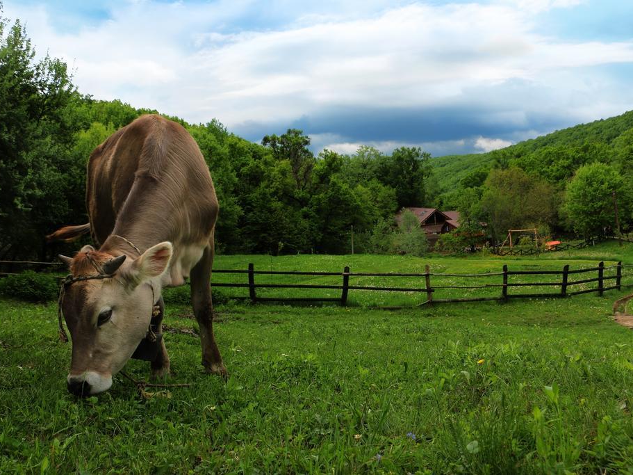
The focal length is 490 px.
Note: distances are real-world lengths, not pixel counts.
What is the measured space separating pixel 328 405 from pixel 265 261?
29.2 metres

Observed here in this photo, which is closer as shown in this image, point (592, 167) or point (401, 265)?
point (401, 265)

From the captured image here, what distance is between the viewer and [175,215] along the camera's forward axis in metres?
4.52

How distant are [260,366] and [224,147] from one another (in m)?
48.5

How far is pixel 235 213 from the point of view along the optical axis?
45370mm

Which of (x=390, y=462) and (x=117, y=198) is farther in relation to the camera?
(x=117, y=198)

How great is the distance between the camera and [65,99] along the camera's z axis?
927 inches

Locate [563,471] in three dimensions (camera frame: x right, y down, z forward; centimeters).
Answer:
(103, 98, 206)

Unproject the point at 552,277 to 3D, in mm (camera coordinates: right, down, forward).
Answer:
(12450, 2126, 26061)

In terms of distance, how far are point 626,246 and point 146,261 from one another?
60.7 m

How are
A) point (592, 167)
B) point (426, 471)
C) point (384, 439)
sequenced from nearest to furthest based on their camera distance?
point (426, 471) < point (384, 439) < point (592, 167)

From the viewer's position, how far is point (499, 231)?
2564 inches

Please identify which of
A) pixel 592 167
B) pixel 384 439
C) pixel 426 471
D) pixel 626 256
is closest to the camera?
pixel 426 471

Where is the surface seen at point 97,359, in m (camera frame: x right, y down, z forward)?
(-1.60, 0.89, 3.51)

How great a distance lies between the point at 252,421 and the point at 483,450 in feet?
4.91

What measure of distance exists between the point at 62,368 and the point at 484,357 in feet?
13.0

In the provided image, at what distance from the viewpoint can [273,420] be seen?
3180mm

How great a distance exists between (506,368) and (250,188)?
52.1 metres

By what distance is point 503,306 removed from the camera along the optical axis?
19.2 m

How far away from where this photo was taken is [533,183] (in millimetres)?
70677

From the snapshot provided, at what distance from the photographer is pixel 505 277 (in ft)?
65.4

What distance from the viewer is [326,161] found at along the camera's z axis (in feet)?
195

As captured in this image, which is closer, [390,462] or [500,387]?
[390,462]
